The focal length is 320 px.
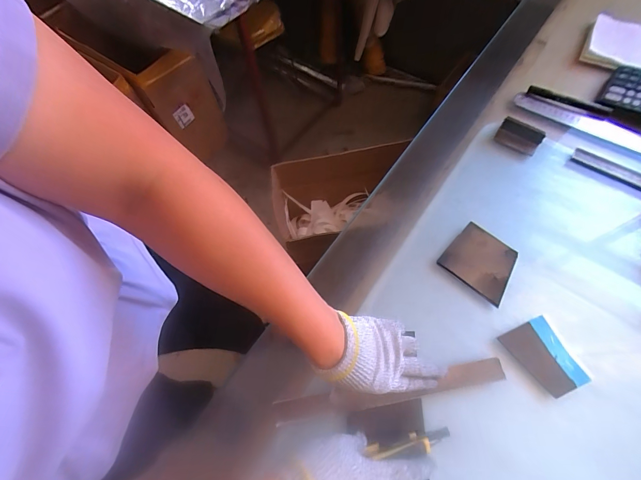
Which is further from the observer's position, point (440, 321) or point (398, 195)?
point (398, 195)

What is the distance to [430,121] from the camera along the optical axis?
611 millimetres

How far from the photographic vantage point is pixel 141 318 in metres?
0.380

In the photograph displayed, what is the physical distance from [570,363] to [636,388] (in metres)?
0.084

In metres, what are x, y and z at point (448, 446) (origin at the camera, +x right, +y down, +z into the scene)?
(0.158, 0.255, 0.398)

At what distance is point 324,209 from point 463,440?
2.704 feet

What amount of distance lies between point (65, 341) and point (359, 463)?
24.9 centimetres

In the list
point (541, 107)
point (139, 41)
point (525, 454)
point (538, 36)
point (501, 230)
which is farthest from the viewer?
point (139, 41)

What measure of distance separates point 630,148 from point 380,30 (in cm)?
140.3

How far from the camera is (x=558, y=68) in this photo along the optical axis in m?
0.700

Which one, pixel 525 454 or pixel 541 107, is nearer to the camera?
pixel 525 454

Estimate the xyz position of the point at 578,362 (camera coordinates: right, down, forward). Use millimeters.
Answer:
(344, 164, 431)

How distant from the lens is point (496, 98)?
65.1 centimetres

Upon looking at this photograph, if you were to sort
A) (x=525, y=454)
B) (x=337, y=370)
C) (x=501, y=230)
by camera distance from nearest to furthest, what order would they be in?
(x=337, y=370) < (x=525, y=454) < (x=501, y=230)

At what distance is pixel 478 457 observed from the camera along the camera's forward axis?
0.391m

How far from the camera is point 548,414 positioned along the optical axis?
1.314 ft

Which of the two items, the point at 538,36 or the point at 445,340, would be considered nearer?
the point at 445,340

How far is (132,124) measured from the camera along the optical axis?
20.9 cm

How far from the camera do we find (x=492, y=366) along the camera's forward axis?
0.422 m

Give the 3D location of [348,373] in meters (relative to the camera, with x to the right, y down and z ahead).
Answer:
(0.028, 0.137, 0.329)

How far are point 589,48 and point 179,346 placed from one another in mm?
1070

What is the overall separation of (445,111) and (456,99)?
0.044m

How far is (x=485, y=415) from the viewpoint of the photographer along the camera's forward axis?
1.329 ft
